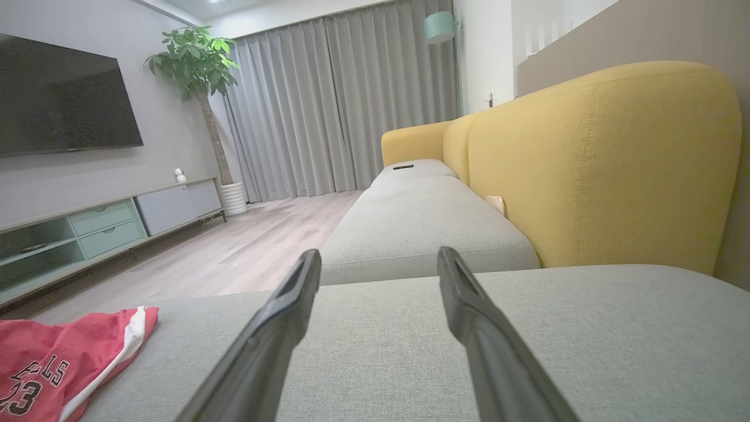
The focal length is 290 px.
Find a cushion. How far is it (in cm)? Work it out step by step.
Position in the image: (412, 215)
Endpoints: (331, 234), (507, 220)
Apparent size = sqrt((507 - 331)**2 + (234 - 220)**2) = 177 px
Actual size ~ 50.6 cm
Distance from the camera = focal length * actual size / apparent size = 290 * 50.6 / 177 = 82.9 cm
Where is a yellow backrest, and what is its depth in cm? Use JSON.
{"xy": [605, 154], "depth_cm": 50.5}
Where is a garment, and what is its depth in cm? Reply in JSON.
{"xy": [61, 359], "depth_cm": 29.8}
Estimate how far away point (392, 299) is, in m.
0.419
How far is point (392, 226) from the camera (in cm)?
80.8
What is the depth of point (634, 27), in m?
0.715
